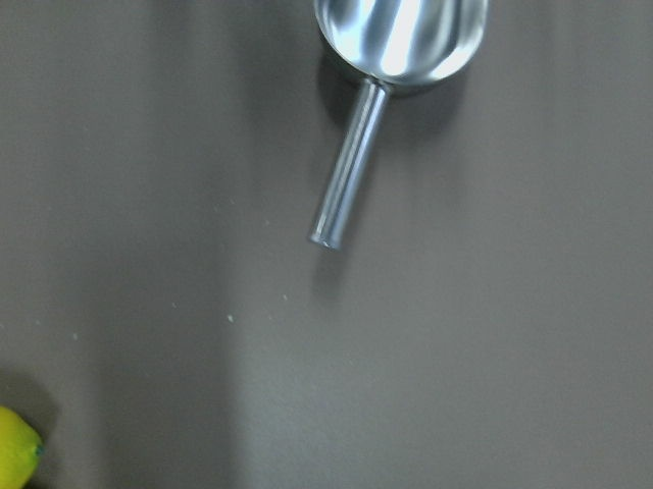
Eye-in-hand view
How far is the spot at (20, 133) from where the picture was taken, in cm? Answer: The depth is 28.9 cm.
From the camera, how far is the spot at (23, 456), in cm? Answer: Roughly 26.3 cm from the viewpoint.
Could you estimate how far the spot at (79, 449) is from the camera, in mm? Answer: Estimated at 300 mm.
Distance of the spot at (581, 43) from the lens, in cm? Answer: 30.3 cm.
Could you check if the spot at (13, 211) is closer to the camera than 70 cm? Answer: Yes
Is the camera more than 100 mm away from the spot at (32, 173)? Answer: Yes
